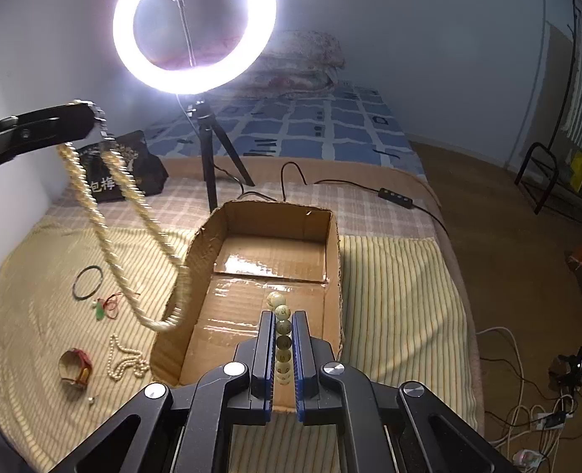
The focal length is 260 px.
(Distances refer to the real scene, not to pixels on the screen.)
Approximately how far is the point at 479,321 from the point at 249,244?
29.73 inches

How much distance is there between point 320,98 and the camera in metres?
1.04

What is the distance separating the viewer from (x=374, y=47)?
1153 mm

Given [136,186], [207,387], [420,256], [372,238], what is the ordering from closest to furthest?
[207,387], [420,256], [372,238], [136,186]

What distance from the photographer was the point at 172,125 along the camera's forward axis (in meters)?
0.86

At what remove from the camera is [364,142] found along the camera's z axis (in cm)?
71.0

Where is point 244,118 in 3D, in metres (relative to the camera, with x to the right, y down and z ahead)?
(-0.163, -0.426, 0.849)

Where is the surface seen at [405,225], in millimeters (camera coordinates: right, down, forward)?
(203, -22, 426)

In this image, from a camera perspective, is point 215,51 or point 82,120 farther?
point 215,51

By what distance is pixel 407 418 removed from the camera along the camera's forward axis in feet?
0.17

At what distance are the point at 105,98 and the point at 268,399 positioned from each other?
100.7 cm

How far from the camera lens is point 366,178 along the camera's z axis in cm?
53.2

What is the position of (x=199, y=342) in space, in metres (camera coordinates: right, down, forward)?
(-0.108, 0.123, 0.272)

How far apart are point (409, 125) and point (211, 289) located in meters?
1.66

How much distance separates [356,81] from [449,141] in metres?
0.76

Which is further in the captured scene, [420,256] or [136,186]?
[136,186]

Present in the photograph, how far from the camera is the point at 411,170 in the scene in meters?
0.59

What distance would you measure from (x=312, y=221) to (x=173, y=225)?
0.25 m

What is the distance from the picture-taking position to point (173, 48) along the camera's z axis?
28.5 centimetres

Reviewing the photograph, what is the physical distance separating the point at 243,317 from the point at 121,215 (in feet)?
1.20

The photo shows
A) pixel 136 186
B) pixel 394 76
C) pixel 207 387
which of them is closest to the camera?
pixel 207 387

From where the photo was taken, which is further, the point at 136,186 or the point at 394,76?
the point at 394,76

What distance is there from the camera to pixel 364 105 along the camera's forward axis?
101.8 centimetres
